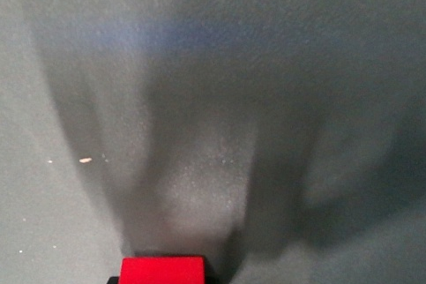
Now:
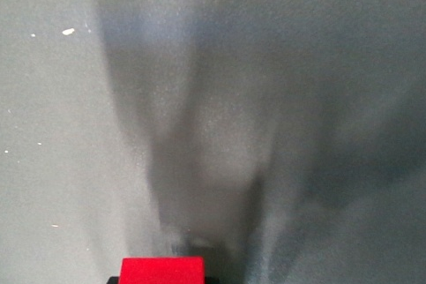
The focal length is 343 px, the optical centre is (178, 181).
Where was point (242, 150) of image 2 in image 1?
[259, 262]
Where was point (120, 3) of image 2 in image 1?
[138, 143]
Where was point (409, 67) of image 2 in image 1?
[424, 204]
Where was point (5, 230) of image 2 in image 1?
out of view
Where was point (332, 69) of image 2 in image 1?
[349, 202]
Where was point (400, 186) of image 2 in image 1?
out of view
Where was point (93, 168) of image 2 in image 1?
[109, 270]
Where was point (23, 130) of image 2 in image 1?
[38, 237]
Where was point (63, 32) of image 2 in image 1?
[80, 163]
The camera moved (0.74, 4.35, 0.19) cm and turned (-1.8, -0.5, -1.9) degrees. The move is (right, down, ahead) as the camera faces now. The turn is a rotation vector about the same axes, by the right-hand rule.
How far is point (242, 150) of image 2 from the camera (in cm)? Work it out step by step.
Match in image 1: (259, 262)
Lens distortion: small
Without the rotation = (259, 262) rotated by (1.8, 0.5, 1.9) degrees = (259, 254)
Shift in y = 254 - 150 = 104 px
Pixels from centre = 254 - 181 = 73 px
Depth = (focal length * move down - pixels from centre * move ahead) / shift = (343 * 4.35 - 73 * 0.19) / 104 = (1492.05 - 13.87) / 104 = 1478.18 / 104 = 14.2 cm
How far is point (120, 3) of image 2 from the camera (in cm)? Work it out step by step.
Match in image 1: (138, 143)
Lens distortion: small
Without the rotation = (138, 143) rotated by (1.8, 0.5, 1.9) degrees = (142, 131)
Shift in y = 131 - 3 = 128 px
Pixels from centre = 131 - 181 = -50 px
Depth = (focal length * move down - pixels from centre * move ahead) / shift = (343 * 4.35 - (-50) * 0.19) / 128 = (1492.05 - (-9.5)) / 128 = 1501.55 / 128 = 11.7 cm
